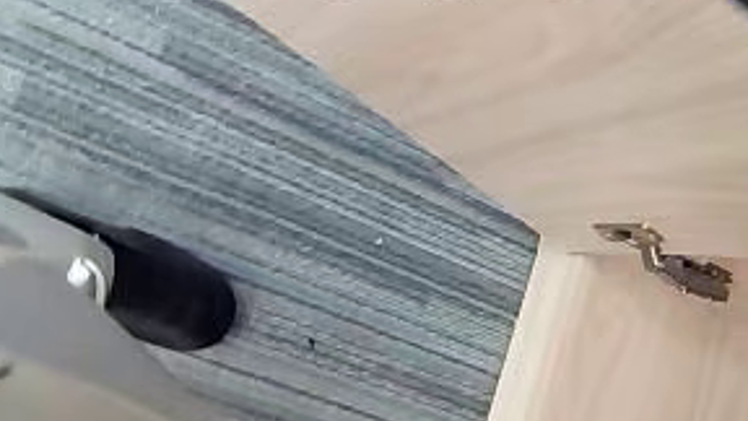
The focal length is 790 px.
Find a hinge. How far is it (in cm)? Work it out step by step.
Location: (666, 263)
Opposite edges: (603, 224), (728, 294)
Span in the image = √((728 - 603)² + (294 - 224)²) = 143 px
True span ≈ 10.2 cm
Depth = focal length × true span / span in the image = 790 × 10.2 / 143 = 56.3 cm
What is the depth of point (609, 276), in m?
0.64
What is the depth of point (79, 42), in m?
0.58
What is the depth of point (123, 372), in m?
0.15
